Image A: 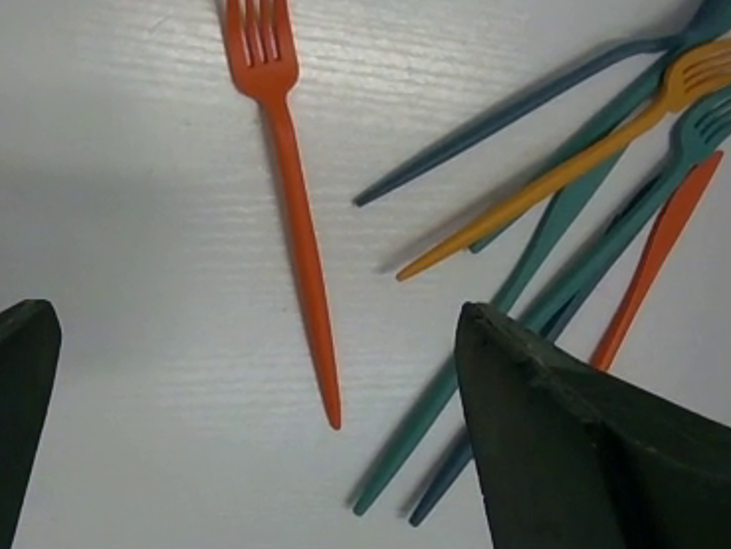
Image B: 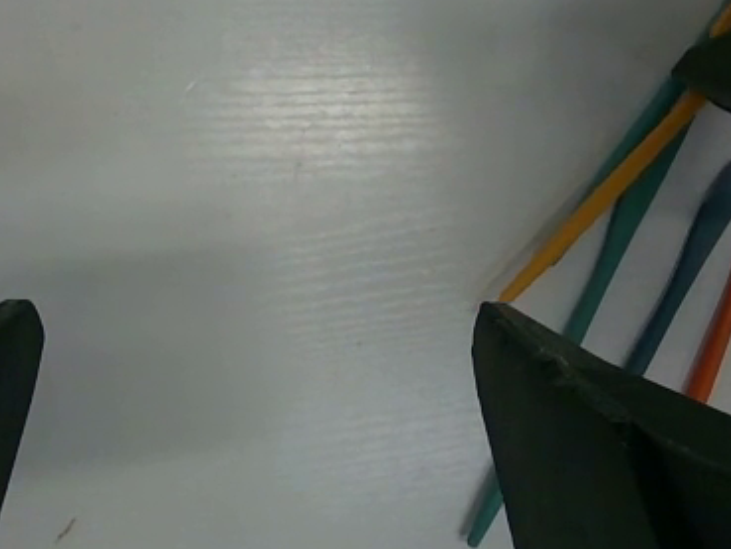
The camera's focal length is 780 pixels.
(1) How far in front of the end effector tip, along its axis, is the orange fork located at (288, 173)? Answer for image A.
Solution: 4 inches.
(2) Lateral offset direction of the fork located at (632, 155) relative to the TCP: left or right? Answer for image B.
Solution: Right.
